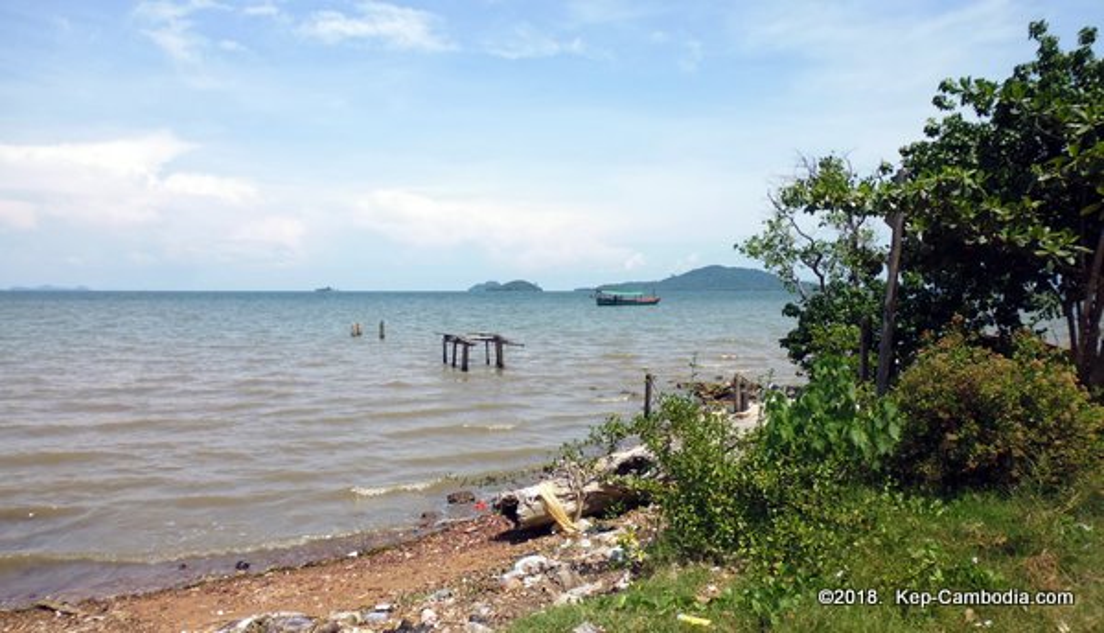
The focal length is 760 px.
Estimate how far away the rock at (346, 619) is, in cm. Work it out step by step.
Endpoints: (327, 619), (364, 619)
Actual size ≈ 34.6 cm
Size in pixels = 364 − 327 = 37 px
Distance from the camera = focal length × actual size / size in pixels = 760 × 34.6 / 37 = 710.7 cm
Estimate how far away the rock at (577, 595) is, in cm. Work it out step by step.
Endpoints: (553, 602), (602, 585)
Actual size ≈ 41.9 cm
Size in pixels = √((602 − 553)² + (602 − 585)²) = 52 px
Distance from the camera = focal length × actual size / size in pixels = 760 × 41.9 / 52 = 612.4 cm
